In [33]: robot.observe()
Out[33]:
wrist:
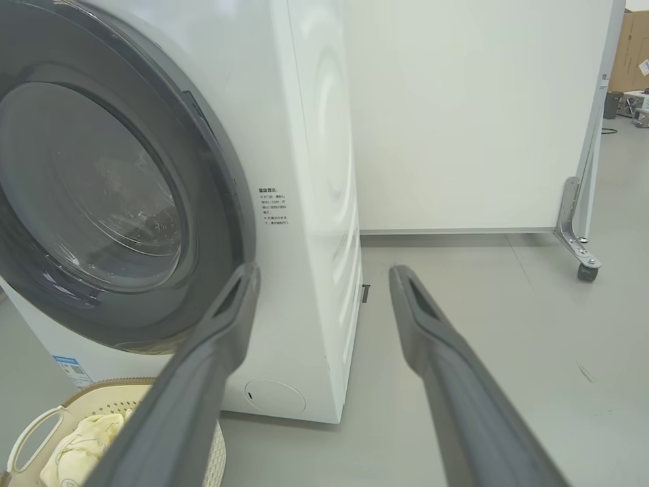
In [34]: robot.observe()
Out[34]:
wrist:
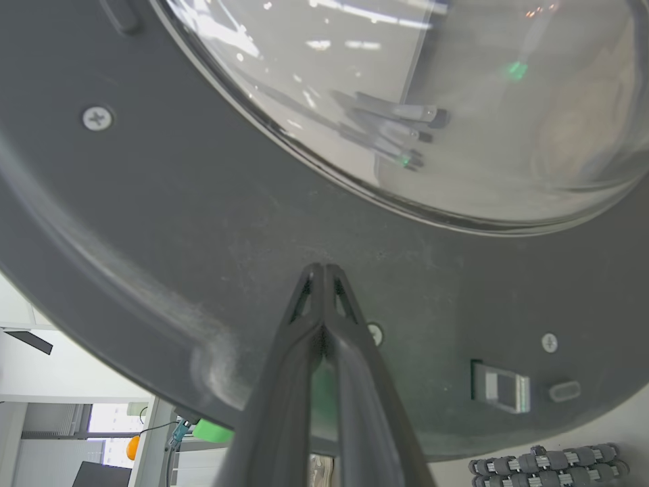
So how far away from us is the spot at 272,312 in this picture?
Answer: It's 4 inches away.
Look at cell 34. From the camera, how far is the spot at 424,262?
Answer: The spot at 424,262 sits about 5 inches away.
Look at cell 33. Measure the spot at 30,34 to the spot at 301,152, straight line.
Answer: Looks like 11 inches.
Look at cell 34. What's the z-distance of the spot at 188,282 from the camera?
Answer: Maybe 4 inches.
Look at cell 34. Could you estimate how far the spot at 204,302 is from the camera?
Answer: Approximately 4 inches.
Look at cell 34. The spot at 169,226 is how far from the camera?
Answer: Maybe 4 inches.
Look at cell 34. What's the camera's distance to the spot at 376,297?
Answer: It's 4 inches away.
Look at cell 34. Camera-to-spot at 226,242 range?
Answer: The depth is 4 inches.
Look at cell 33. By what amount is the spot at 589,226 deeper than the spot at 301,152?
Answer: The spot at 589,226 sits 25 inches further back.
